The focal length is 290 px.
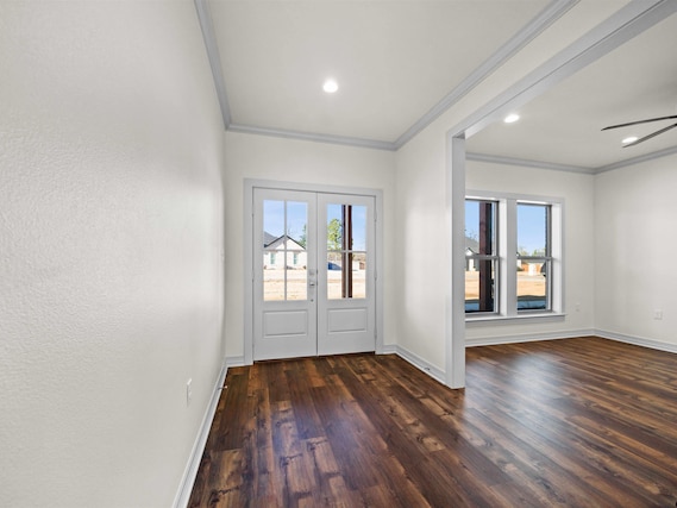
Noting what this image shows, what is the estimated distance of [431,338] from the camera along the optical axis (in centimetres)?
318

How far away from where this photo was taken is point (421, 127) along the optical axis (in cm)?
334

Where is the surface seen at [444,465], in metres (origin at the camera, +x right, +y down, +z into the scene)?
(0.63, 1.26, 1.77)

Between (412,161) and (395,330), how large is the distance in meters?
2.19

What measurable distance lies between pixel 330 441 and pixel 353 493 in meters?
0.45

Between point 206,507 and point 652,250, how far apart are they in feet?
20.0

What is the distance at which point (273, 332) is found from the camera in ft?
11.8

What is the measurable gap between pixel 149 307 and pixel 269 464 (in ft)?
4.42

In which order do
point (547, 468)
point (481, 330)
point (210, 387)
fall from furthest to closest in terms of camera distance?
point (481, 330)
point (210, 387)
point (547, 468)

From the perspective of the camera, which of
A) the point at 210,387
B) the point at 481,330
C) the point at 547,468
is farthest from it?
the point at 481,330

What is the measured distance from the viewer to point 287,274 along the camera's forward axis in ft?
11.9

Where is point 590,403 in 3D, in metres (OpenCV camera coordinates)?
(2.17, 1.29, 2.57)

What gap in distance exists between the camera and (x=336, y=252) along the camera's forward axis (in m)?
3.81

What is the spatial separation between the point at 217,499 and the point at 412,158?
11.5ft

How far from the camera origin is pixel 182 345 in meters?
1.44

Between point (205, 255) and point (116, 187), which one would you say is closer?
point (116, 187)

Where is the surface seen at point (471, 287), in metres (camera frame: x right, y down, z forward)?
(2.11, 0.53, 4.71)

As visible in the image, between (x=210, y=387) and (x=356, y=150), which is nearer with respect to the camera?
(x=210, y=387)

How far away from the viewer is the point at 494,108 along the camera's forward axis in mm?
2366

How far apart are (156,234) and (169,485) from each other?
1.09 m

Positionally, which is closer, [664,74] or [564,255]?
[664,74]

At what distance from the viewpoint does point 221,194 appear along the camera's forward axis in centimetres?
298

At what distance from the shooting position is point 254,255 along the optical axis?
3.53m
